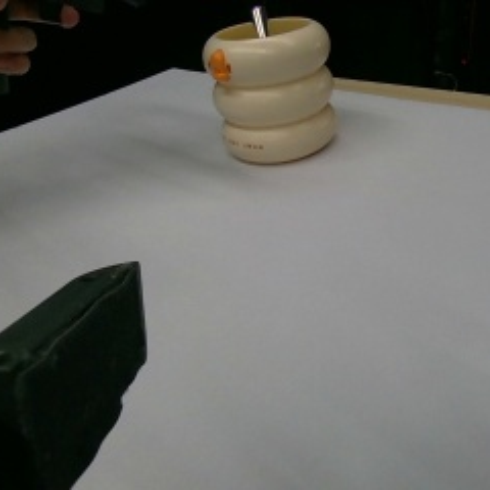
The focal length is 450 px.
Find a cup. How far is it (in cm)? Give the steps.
Position in the image: (272, 76)
Edge pixels: (264, 36), (283, 161)
Size in the image = √((283 − 264)² + (161 − 36)²) = 126 px
Real size ≈ 9.6 cm
Depth = focal length × real size ÷ size in the image = 450 × 9.6 ÷ 126 = 34.3 cm
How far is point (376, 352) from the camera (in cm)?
20.6
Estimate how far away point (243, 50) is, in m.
0.321
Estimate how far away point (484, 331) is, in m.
0.207
